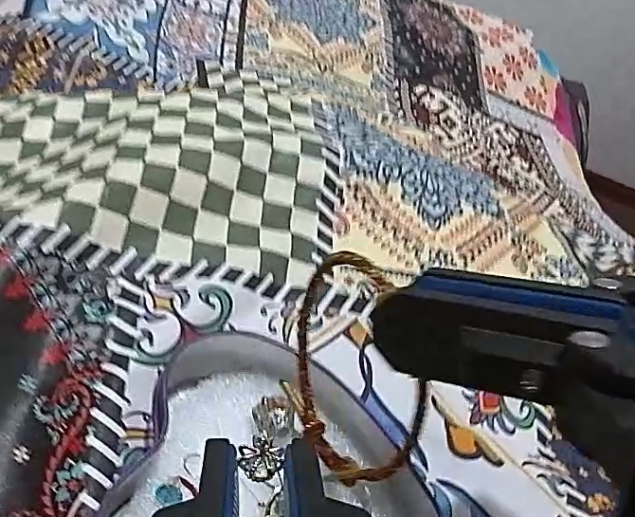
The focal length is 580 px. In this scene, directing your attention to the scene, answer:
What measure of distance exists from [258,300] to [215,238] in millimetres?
34

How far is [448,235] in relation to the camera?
0.29 meters

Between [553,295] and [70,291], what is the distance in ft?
0.55

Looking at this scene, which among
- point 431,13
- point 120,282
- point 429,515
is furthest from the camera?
point 431,13

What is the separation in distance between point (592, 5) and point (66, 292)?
172.4cm

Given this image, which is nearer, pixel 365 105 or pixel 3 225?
pixel 3 225

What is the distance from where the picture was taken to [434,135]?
0.60 meters

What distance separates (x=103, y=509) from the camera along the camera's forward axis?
0.14 meters

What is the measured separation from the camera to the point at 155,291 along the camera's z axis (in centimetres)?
21.8

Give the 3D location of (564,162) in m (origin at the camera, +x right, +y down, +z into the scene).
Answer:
(0.318, -0.127, 0.697)

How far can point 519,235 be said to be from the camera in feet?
1.07

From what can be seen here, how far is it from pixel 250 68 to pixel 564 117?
513 mm

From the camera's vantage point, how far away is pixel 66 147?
0.859 ft

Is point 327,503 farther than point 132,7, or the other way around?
point 132,7

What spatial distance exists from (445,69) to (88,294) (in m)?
0.58

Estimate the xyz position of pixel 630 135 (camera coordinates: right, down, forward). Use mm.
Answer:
(1103, -449, 1808)

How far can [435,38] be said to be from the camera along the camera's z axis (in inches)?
27.04

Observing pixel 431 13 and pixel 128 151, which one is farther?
pixel 431 13

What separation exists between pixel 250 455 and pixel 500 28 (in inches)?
31.03

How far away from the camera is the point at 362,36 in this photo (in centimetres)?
63.0

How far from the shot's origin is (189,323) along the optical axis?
21.2 cm

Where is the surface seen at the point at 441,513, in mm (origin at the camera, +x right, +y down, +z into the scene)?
(47, 93, 197)

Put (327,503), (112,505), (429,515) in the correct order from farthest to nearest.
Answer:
(429,515)
(112,505)
(327,503)
